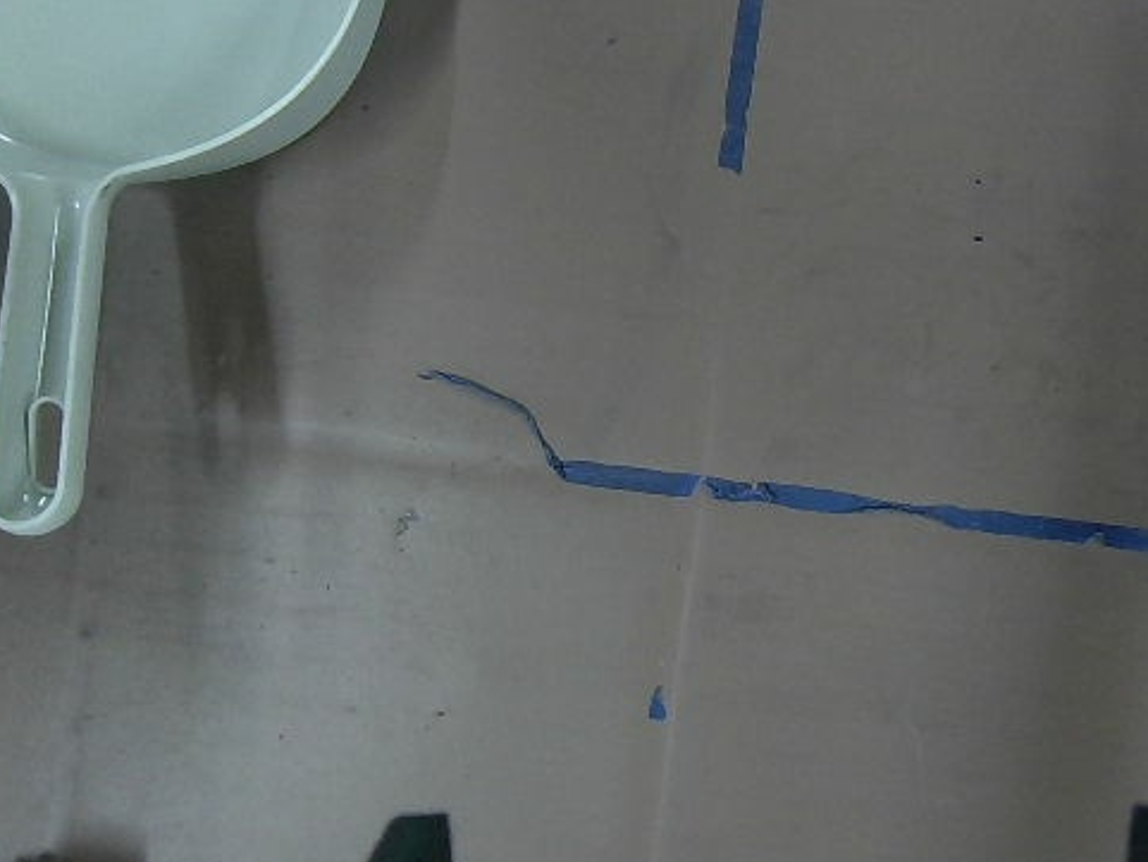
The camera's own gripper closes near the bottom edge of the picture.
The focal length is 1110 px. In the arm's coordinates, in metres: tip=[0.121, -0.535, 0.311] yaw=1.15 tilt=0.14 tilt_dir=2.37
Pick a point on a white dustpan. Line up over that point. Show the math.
White dustpan: at (151, 20)
Spot straight below the gripper: (699, 590)
Gap right in the image ≈ -0.223 m
Gap up in the image ≈ 0.241 m
Image right, in the arm's axes = (cos(yaw), sin(yaw)) = (cos(1.15), sin(1.15)) = (0.408, 0.913)
Image up, in the arm's axes = (-sin(yaw), cos(yaw)) = (-0.913, 0.408)
Move = gap right × image right + gap up × image up = -0.223 × (0.408, 0.913) + 0.241 × (-0.913, 0.408) = (-0.311, -0.105) m
Goal = tip + move = (0.121, -0.535) + (-0.311, -0.105) = (-0.190, -0.640) m
Length of the move = √((-0.311)² + (-0.105)²) = 0.328 m
Lined up before the move (within 0.02 m)? 0.328 ≥ 0.02, so no
